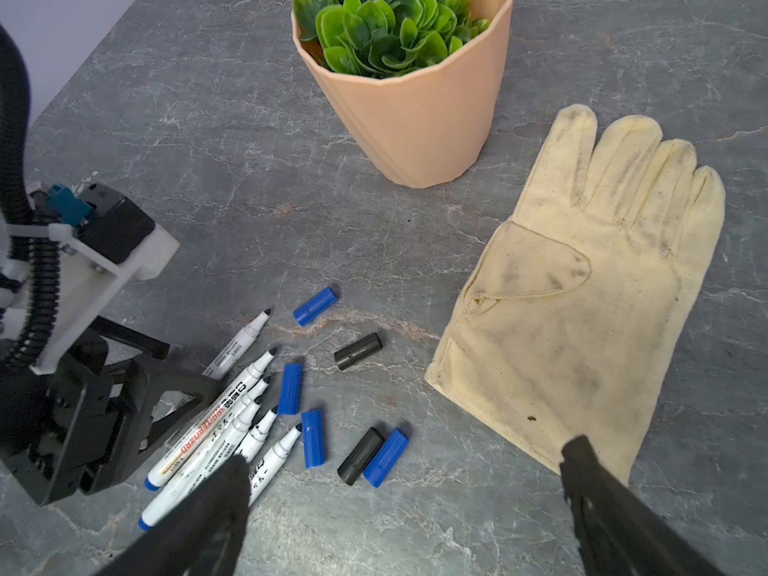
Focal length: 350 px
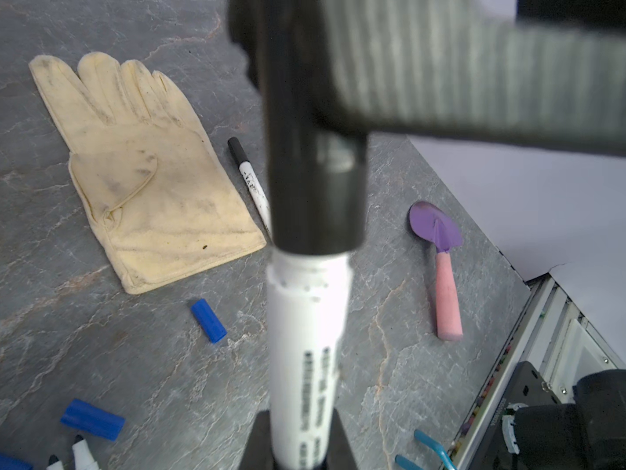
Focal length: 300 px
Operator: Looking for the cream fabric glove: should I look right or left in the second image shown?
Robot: Left
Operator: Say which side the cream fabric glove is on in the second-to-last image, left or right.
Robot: Right
